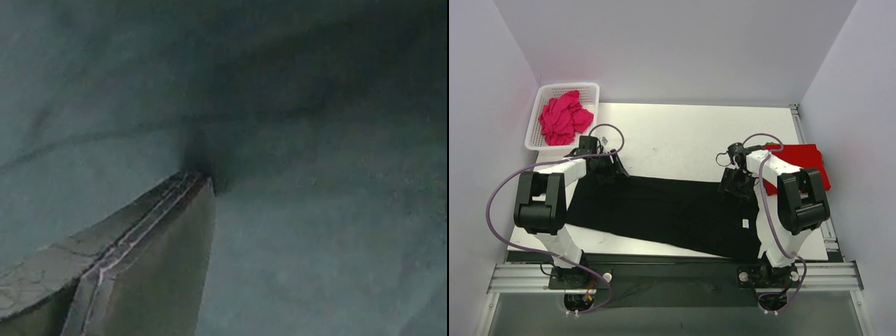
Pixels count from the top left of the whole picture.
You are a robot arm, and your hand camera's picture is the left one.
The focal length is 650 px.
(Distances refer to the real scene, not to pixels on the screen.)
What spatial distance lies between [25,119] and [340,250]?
0.08 meters

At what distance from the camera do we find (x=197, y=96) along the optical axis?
0.14 meters

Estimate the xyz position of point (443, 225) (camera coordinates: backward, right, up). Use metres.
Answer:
(-0.151, 0.053, -0.014)

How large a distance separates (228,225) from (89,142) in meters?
0.04

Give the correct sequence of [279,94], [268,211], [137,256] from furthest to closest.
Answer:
[268,211] > [279,94] > [137,256]

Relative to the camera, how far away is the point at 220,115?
0.14m

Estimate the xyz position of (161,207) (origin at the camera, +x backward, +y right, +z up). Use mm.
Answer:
(-123, -11, -7)

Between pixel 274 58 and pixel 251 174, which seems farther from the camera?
pixel 251 174

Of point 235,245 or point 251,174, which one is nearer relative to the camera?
point 251,174

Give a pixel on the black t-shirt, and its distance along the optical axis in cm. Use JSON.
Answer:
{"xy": [353, 52], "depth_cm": 11.9}

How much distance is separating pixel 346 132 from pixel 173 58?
1.50 inches

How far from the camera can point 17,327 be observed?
7.1cm

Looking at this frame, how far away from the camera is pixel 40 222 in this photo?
0.589 feet

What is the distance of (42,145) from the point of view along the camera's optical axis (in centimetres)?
15.6

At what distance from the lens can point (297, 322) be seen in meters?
0.20

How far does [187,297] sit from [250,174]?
0.03 m

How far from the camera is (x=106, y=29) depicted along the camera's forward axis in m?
0.12

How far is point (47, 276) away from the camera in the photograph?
9.2 cm
